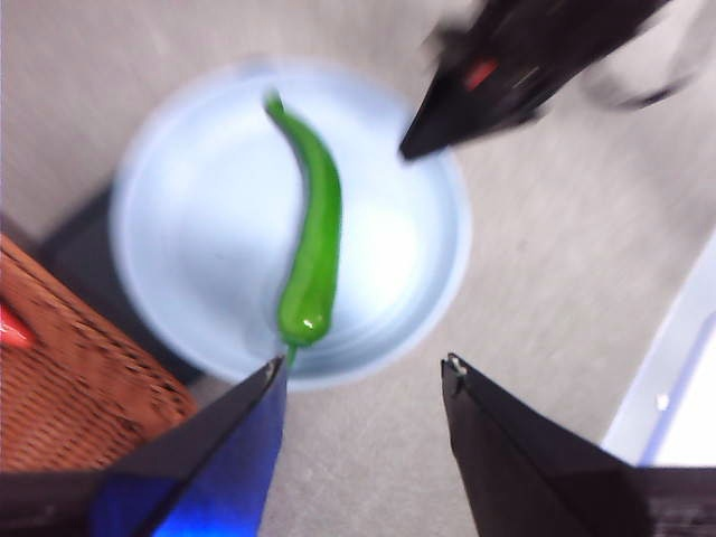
Of point (474,261) and point (647,130), which one is farther from the camera?
point (647,130)
Distance of point (604,332) from the lens (millimetres)?
The camera is 404 mm from point (604,332).
Work out how far point (638,405) is from the camera's viewpoint. (in millimetres)
385 mm.
Taking 530 mm as the threshold, is point (239,245) beyond it from the camera?
no
